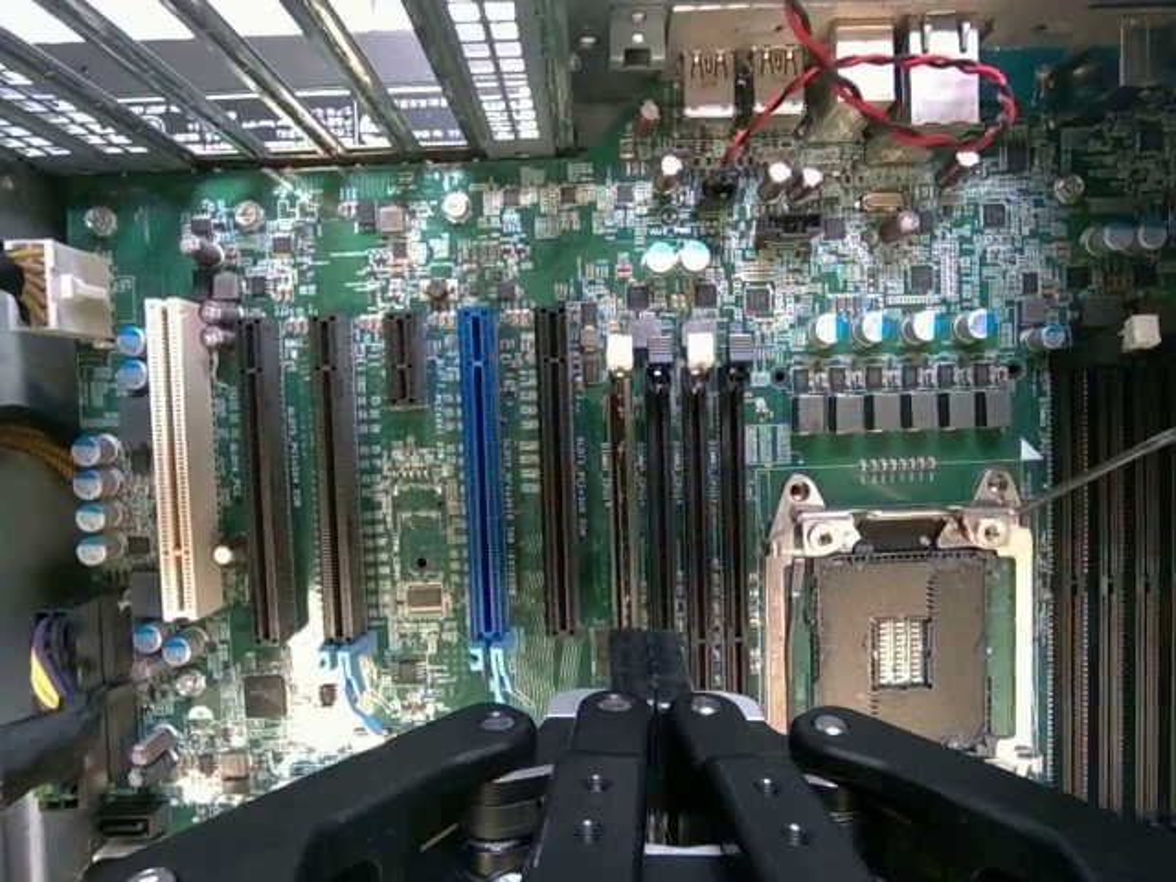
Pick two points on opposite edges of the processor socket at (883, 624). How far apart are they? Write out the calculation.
True size ≈ 7.9 cm
Edges: (763, 628), (1035, 621)
Size in the image = sqrt((1035 - 763)^2 + (628 - 621)^2) = 272 px
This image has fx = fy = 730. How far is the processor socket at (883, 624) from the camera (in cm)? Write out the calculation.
Distance from the camera = focal length * true size / size in the image = 730 * 7.9 / 272 = 21.2 cm
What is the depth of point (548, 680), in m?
0.209
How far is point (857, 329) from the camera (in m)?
0.201
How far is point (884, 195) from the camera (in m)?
0.201
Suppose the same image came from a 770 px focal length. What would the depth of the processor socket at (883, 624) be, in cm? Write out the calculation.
Distance from the camera = focal length * true size / size in the image = 770 * 7.9 / 272 = 22.4 cm
